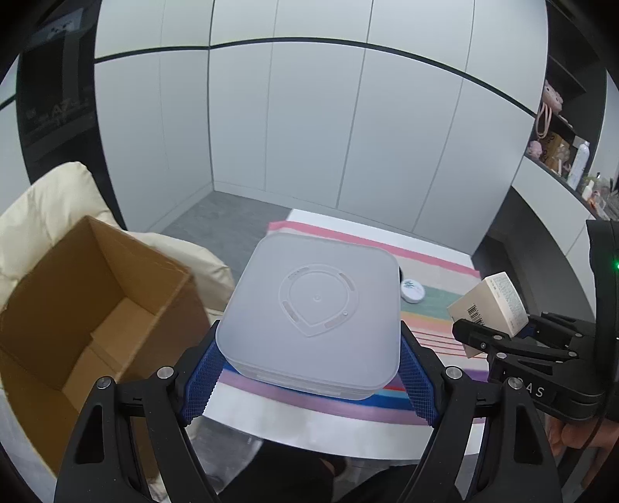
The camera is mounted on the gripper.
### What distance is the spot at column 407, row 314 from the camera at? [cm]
42.4

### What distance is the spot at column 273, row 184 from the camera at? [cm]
138.8

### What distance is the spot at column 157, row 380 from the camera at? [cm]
6.3

